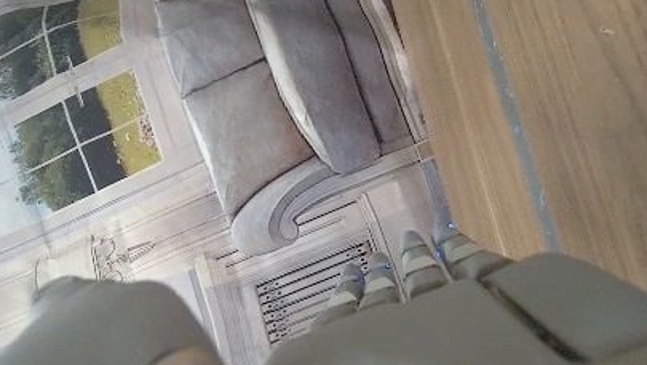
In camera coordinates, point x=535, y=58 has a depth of 21.6 centimetres.
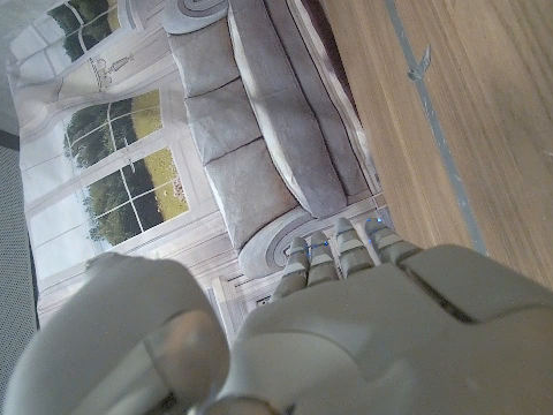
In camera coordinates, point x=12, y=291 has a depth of 108.6 centimetres.
